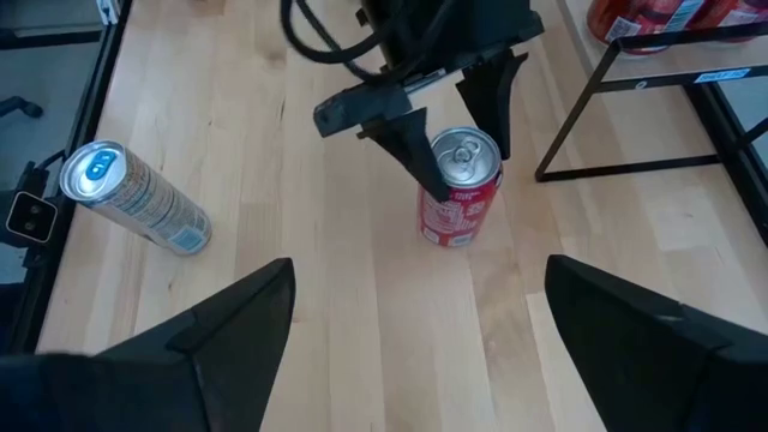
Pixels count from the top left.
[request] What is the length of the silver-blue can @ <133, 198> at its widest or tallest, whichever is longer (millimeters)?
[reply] 139 millimeters
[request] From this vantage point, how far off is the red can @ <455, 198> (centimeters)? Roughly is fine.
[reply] 30 centimeters
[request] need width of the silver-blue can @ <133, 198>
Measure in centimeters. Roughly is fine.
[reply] 5 centimeters
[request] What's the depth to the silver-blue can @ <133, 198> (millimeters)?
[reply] 299 millimeters
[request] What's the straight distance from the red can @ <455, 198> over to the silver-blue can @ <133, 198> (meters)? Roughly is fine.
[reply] 0.25 meters
